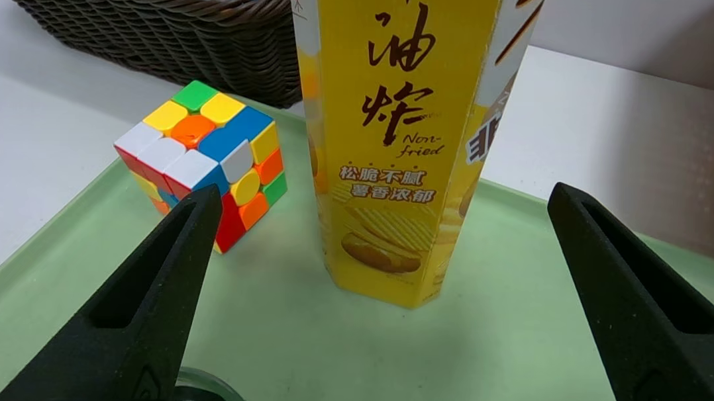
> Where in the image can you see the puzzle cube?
(204, 153)
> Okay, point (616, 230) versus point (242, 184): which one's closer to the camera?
Point (616, 230) is closer to the camera.
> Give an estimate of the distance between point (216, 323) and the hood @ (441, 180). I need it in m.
The camera can't see the hood from here.
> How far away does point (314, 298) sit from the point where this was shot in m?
Point (314, 298) sits about 0.214 meters away.
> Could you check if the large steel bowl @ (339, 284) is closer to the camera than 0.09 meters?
I can't answer that: there isn't a large steel bowl in the photo.
